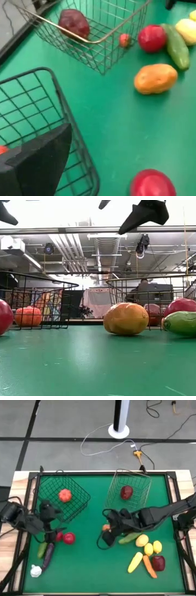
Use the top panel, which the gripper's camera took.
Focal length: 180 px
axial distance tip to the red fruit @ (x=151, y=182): 10.4 cm
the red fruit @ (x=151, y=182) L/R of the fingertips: right
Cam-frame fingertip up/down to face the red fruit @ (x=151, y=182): down
